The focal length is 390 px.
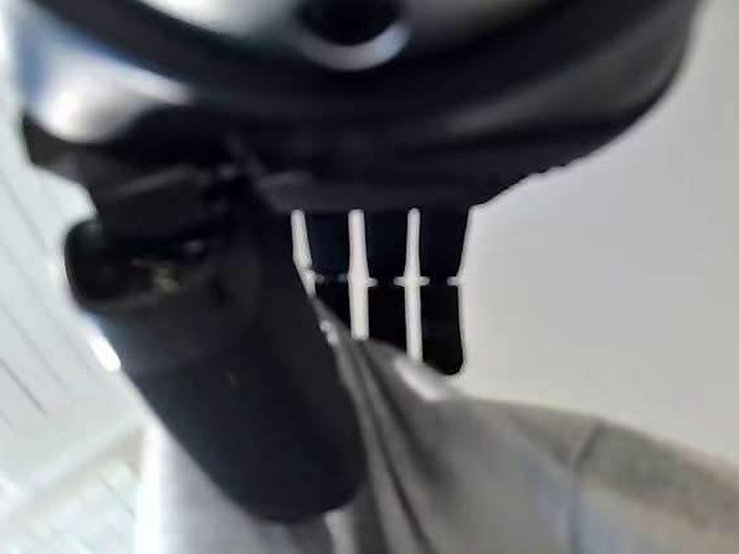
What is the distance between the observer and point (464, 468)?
0.283ft

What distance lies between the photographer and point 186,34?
0.048m

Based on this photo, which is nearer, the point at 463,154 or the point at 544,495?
the point at 463,154

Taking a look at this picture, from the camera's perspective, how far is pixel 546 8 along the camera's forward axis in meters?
0.050

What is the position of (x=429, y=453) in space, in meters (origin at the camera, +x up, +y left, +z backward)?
(-0.040, -0.014, -0.085)

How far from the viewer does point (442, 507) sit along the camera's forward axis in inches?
3.19

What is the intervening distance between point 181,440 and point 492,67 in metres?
0.074

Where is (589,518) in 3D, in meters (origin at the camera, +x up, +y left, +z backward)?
(-0.062, -0.056, -0.095)

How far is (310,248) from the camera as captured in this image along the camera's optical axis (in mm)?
138

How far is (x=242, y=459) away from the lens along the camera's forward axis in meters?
0.066

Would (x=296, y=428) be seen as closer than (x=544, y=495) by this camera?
Yes

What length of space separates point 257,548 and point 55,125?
74 millimetres

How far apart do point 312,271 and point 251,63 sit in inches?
4.00

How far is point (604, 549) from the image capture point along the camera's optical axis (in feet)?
0.300

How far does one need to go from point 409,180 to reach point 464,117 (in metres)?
0.013

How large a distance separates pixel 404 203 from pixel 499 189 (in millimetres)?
18

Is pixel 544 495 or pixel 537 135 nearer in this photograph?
pixel 537 135

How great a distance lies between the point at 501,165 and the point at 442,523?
7.3 centimetres

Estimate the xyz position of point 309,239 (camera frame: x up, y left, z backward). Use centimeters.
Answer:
(1.3, 2.2, -14.0)

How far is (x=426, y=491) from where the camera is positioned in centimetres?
8.1

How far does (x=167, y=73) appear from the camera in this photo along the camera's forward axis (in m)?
0.048
